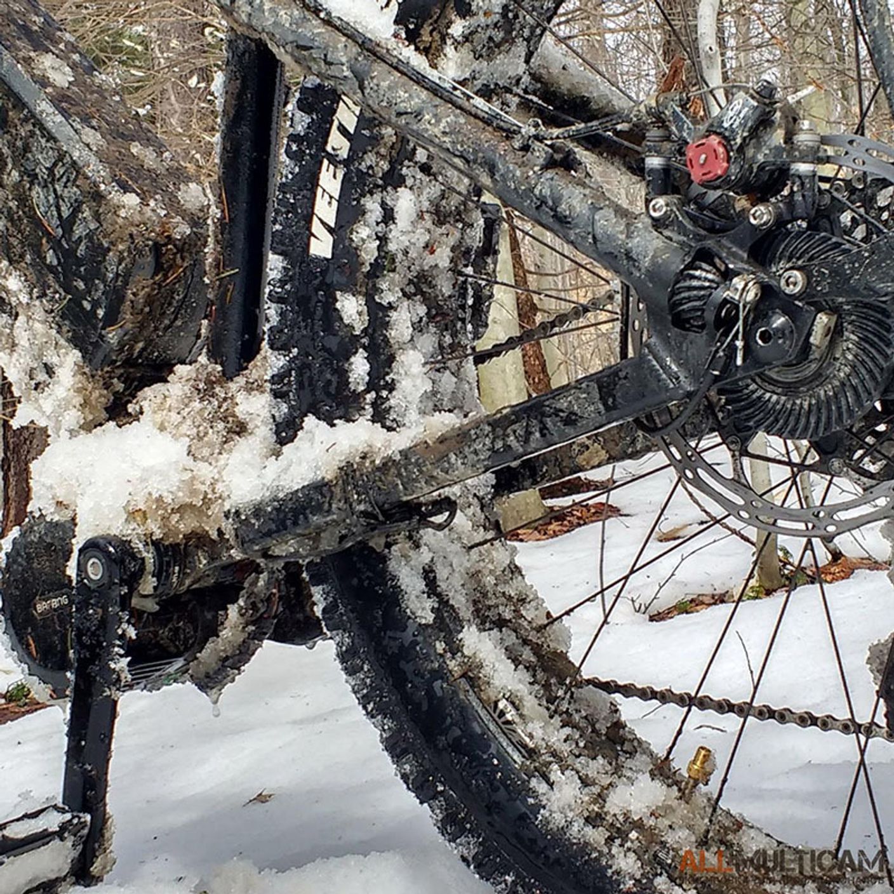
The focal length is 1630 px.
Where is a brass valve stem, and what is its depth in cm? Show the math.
Location: (699, 769)
Opposite edges: (686, 797), (709, 748)
Size in the image = √((709 − 686)² + (797 − 748)²) = 54 px
Actual size ≈ 3.1 cm
Distance from the camera = focal length × actual size ÷ size in the image = 1630 × 3.1 ÷ 54 = 93.6 cm
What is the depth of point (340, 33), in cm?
82.7
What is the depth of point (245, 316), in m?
0.964
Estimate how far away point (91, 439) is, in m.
0.952
